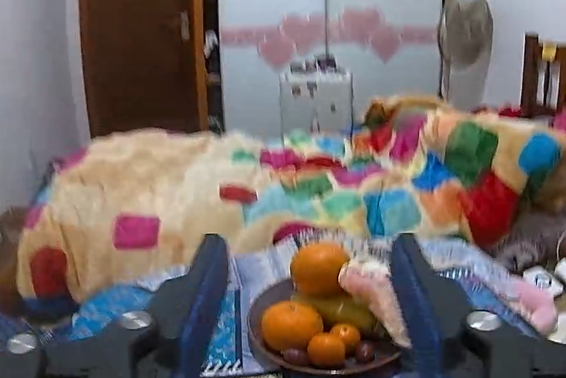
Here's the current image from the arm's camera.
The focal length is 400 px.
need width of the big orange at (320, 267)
about 5.3 cm
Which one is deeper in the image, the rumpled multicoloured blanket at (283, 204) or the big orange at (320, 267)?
the rumpled multicoloured blanket
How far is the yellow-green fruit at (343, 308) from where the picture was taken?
about 40.1 cm
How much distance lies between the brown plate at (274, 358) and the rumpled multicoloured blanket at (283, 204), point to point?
about 43.2 cm
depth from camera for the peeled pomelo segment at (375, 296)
about 37.9 cm
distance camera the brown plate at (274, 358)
about 34.7 cm
